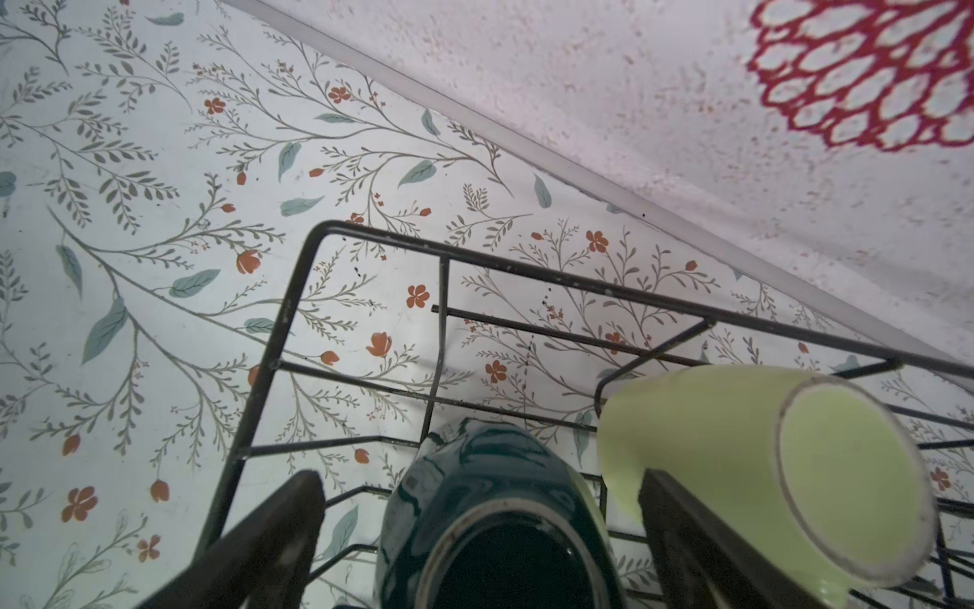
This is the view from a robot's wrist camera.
Operator: Determine whether the yellow-green mug located at (x=789, y=451) is within 200 mm of the end-effector fingertips. Answer yes or no.
Robot: yes
